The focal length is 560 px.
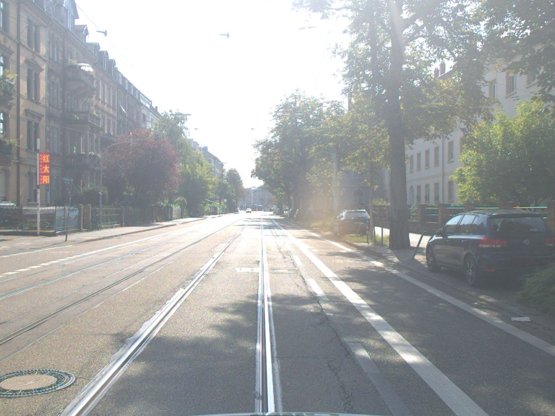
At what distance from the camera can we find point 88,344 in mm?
6592

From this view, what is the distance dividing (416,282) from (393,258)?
5245 mm

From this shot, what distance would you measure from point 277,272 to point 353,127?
13.3 meters

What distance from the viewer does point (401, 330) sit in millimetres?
7686

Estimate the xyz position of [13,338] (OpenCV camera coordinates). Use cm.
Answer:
(-332, 156, 699)

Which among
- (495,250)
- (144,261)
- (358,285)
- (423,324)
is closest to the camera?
(423,324)

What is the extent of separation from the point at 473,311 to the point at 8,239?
25940 mm

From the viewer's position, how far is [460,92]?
1835 cm

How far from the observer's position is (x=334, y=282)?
12.7m

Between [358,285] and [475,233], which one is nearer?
[475,233]

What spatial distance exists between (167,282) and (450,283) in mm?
6311

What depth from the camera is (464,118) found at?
60.4ft

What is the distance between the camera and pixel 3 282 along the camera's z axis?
12.3m

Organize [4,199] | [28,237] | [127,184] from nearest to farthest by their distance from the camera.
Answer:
[28,237] < [4,199] < [127,184]

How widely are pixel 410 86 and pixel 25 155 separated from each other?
98.9ft

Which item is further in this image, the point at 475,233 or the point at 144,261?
the point at 144,261

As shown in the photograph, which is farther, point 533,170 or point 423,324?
point 533,170

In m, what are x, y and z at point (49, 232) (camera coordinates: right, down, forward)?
(-13.84, 1.40, 33.69)

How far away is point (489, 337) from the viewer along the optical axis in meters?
7.46

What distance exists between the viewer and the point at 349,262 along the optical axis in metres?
17.4

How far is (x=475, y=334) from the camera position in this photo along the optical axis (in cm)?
760

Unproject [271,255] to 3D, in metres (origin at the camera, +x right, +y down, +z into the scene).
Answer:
(-0.22, 1.64, 20.43)

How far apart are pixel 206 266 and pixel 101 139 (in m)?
46.5
